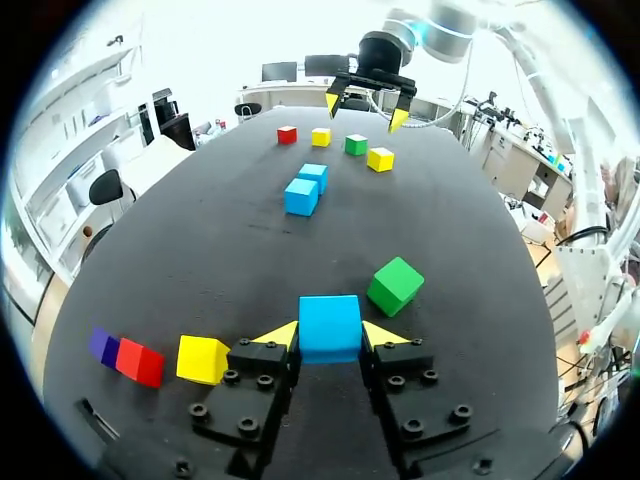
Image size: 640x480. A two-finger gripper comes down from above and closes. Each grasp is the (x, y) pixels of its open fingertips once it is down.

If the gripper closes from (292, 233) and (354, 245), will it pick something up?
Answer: No

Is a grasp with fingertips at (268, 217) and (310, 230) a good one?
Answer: No

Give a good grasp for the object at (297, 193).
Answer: [[282, 198], [323, 207]]

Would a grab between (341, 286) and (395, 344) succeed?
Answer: No

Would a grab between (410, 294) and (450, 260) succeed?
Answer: No

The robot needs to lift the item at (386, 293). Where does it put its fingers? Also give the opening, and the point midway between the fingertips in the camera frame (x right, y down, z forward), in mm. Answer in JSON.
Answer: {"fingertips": [[359, 273], [414, 324]], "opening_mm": 63, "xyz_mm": [46, 43, 162]}

